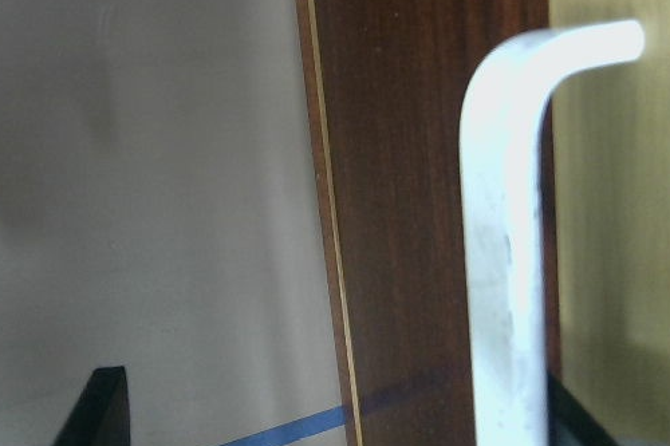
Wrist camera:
**Give me the side offset to the brass-coloured plate @ (623, 178), measured from the fingertips. I need it in mm. Roughly is fine.**
58 right

**Please estimate the fingertips' distance from the thin white handle @ (505, 260). I need it in mm. Roughly is fine.**
68

**Self-check: in my camera frame, up or down to aim at the brass-coloured plate @ (623, 178)?**
up

**distance from camera to the brass-coloured plate @ (623, 178), in mm? Roughly is fine.**
121

